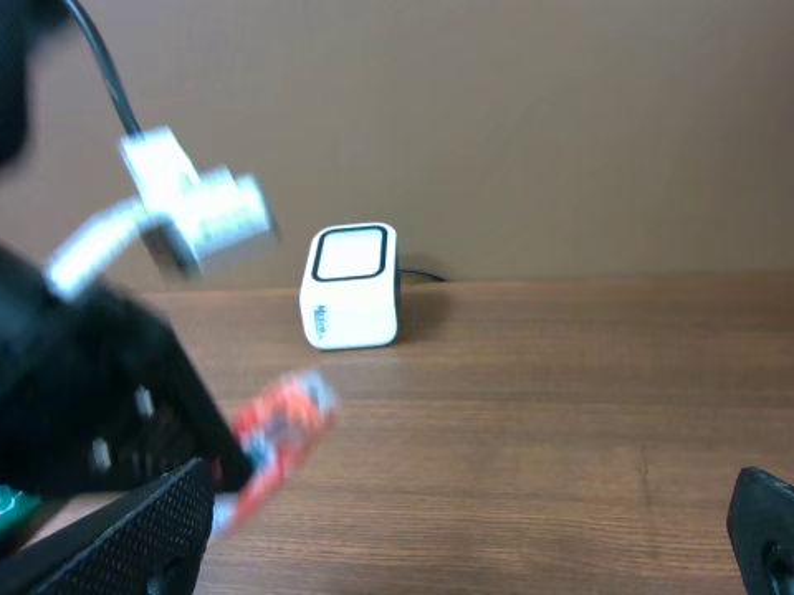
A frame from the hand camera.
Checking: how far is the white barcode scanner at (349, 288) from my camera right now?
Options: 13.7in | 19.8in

19.8in

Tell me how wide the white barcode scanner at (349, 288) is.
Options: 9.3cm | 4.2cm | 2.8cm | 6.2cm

9.3cm

